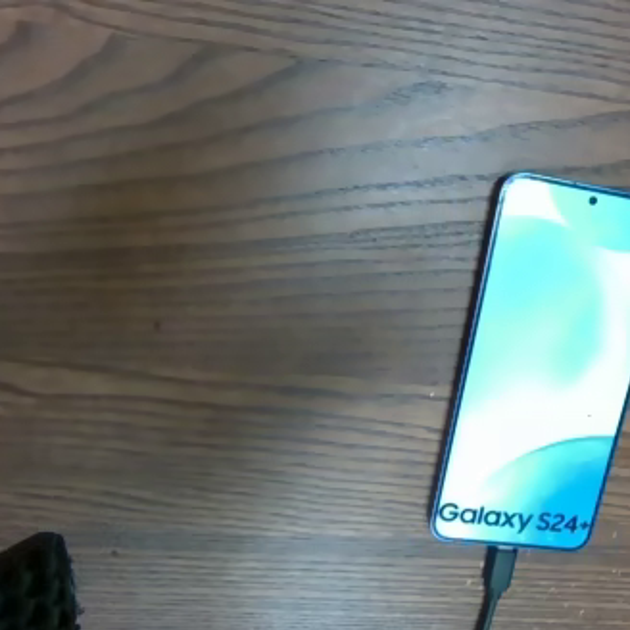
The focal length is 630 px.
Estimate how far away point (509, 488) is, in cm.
27.1
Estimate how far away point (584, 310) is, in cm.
25.5
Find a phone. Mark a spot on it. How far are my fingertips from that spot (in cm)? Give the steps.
Where the fingertips would meet: pixel (371, 568), depth ≈ 9.5 cm
Phone: pixel (579, 237), depth ≈ 24.7 cm
Ahead = object depth − fingertip depth = 24.7 − 9.5 = 15.2 cm
Right of the fingertips ≈ 8.0 cm
Down from the fingertips ≈ -7.7 cm
Total distance = √(ahead² + right² + down²) = √(15.2² + 8.0² + (-7.7)²) = 18.8 cm
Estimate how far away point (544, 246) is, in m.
0.25
